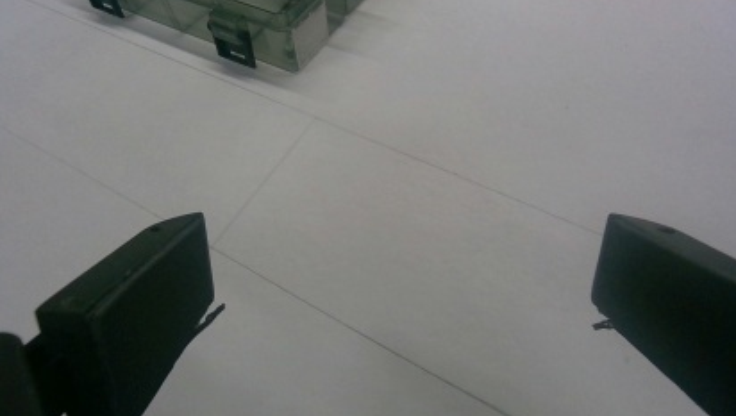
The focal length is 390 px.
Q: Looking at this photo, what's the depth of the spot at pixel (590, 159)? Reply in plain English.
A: That's 20.7cm.
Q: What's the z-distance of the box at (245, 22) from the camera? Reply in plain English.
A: Looks like 21.7cm.
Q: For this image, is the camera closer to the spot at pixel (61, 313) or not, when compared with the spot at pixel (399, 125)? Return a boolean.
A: true
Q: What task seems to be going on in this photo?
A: An open gripper is held over a lined surface near a plastic case, perhaps about to pick something up, but the exact task isn't clear.
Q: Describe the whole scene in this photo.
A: Two black gripper fingers reach in from the lower left and lower right over a pale surface marked with thin, straight lines. A translucent, greyish plastic case with black latches sits at the top left, partly cut off by the edge of the photo. The area between the fingers is empty.
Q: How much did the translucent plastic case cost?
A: The photo can't tell that.
